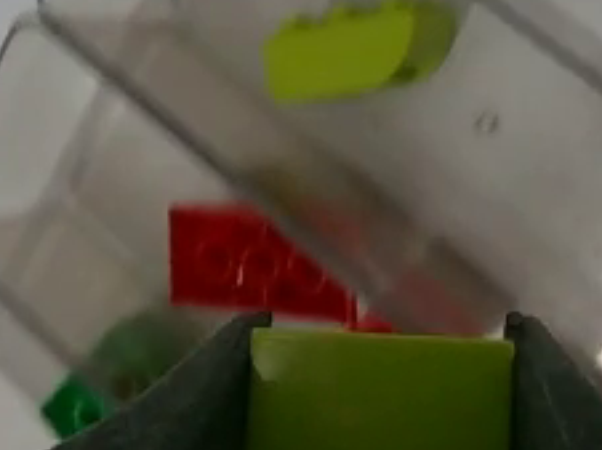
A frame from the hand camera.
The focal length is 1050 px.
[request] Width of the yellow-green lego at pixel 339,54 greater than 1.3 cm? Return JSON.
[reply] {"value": true}
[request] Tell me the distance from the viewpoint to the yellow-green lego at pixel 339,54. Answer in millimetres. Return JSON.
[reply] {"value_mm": 286}
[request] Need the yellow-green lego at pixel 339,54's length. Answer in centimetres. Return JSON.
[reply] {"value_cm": 5.6}
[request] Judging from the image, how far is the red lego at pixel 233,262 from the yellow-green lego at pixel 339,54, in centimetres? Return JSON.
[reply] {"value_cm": 7.6}
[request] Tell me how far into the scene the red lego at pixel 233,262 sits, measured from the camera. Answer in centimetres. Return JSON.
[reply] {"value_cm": 31.9}
